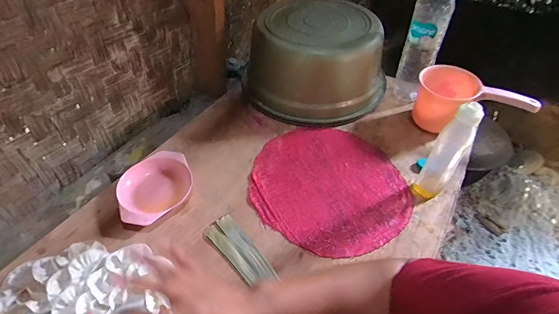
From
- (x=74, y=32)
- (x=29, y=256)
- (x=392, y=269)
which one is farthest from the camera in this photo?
(x=74, y=32)

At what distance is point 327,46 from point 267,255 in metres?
0.495

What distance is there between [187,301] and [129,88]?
67.8 cm

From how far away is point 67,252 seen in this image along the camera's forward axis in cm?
59.2

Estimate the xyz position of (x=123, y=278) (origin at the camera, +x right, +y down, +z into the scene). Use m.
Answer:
(-0.262, 0.203, 0.566)

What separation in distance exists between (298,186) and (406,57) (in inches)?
18.02

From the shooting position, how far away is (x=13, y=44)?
2.013 ft

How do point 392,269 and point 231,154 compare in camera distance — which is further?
point 231,154

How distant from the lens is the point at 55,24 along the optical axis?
2.167 ft

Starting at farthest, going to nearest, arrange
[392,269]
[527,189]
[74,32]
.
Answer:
[527,189], [74,32], [392,269]

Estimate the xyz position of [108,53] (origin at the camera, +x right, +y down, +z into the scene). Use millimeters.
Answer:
(-398, -242, 788)

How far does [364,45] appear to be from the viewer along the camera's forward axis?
2.711 feet

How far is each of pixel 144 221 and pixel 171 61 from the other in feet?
1.673

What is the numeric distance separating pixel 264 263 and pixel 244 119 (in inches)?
16.20

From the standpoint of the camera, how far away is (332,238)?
651 millimetres

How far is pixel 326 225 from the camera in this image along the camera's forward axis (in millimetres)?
672

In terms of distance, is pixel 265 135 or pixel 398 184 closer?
pixel 398 184

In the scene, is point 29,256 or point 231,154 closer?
point 29,256

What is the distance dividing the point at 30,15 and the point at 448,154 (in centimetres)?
82.8

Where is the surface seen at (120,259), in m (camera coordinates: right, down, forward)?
(-0.278, 0.179, 0.590)

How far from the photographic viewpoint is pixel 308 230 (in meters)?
0.661

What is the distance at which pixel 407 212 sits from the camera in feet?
2.251

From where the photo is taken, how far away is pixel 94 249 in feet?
1.967
